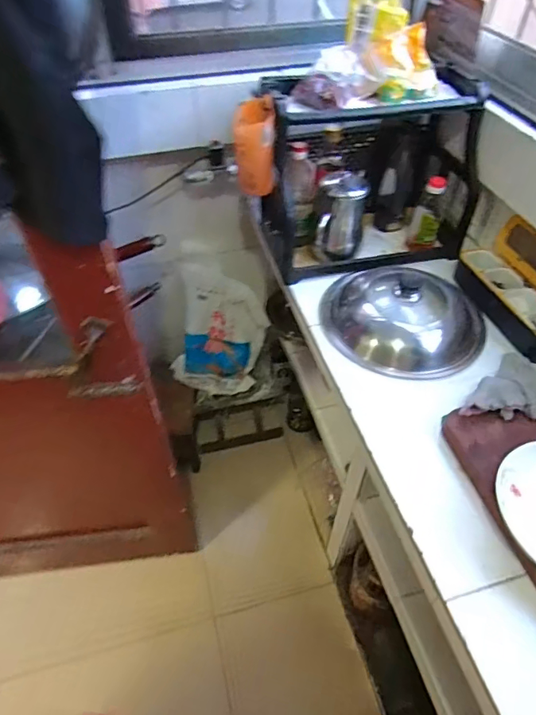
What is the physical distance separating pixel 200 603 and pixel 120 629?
0.800 feet

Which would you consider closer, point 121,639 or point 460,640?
point 460,640

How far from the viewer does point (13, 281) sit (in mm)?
960

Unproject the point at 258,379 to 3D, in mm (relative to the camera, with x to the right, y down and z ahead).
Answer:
(-30, 73, 1537)

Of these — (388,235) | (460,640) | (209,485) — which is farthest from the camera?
(209,485)

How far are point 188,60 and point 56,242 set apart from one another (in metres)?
0.66

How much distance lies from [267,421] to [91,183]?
125.5 cm

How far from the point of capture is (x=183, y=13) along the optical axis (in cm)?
101.4

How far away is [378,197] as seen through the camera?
43.83 inches

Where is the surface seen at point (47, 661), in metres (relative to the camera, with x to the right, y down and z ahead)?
(-0.616, 0.848, 1.306)

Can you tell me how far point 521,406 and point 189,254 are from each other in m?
0.98

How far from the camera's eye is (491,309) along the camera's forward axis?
36.08 inches

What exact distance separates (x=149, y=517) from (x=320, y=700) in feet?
2.22

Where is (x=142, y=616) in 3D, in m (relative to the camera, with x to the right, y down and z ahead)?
(-0.375, 0.776, 1.400)

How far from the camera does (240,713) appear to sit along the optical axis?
1.19 metres

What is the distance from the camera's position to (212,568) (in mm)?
1445

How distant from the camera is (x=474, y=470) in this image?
2.254 ft

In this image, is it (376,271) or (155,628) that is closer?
(376,271)

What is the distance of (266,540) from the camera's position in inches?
58.39

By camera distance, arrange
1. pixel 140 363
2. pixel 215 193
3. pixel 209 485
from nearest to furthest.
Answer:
pixel 140 363 < pixel 215 193 < pixel 209 485

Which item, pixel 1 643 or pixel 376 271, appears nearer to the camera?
pixel 376 271

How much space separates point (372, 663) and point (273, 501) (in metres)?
0.53

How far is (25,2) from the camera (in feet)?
1.33
